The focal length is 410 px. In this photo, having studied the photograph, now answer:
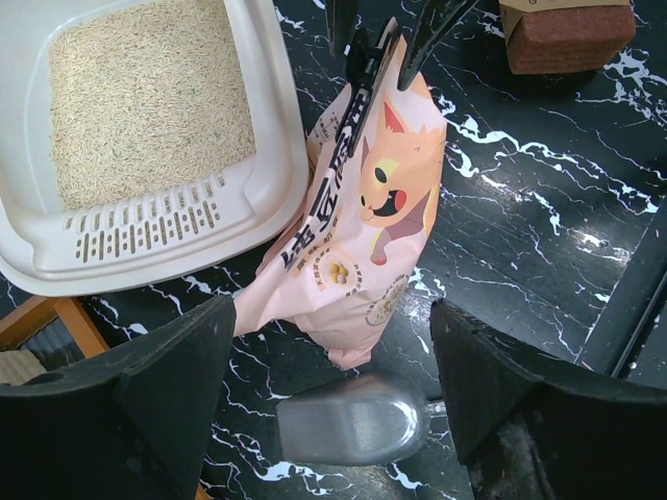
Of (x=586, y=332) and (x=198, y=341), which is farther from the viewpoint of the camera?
(x=586, y=332)

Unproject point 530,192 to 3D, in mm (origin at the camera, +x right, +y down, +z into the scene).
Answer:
(198, -62, 408)

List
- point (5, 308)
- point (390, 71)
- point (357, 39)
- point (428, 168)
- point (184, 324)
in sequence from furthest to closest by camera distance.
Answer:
point (5, 308) → point (428, 168) → point (390, 71) → point (357, 39) → point (184, 324)

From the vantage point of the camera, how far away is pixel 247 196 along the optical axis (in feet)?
1.028

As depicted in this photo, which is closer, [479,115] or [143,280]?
[143,280]

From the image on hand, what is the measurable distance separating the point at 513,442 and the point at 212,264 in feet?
0.949

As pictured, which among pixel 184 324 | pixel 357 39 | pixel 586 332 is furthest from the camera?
pixel 586 332

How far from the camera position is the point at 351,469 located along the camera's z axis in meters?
0.366

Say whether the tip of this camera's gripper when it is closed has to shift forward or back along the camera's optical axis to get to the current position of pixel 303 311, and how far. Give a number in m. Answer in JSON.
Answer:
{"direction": "forward", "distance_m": 0.116}

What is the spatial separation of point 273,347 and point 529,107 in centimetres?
36.3

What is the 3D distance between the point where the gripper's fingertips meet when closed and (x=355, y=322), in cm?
17.8

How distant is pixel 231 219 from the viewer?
1.053 feet

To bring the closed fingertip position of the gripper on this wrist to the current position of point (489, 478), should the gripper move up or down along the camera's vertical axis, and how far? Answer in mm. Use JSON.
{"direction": "down", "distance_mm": 31}

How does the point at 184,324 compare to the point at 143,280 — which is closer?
the point at 184,324

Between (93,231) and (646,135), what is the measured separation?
535 mm

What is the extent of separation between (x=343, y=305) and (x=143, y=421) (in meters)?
0.221

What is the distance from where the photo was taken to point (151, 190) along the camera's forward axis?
1.371 feet

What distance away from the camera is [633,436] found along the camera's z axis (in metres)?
0.049

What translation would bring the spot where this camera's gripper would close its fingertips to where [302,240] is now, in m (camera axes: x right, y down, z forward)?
(-0.017, -0.027, 0.090)

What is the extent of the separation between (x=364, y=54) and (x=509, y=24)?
10.35 inches

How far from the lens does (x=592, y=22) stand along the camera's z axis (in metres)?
0.379

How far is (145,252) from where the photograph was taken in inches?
12.57

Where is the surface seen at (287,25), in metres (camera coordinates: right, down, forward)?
(-0.055, -0.262, 0.463)

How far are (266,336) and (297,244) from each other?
7.27 inches

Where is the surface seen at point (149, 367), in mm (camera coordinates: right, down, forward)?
(-38, 23, 82)

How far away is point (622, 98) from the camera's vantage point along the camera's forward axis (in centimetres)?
42.3

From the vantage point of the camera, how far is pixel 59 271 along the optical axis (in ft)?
1.054
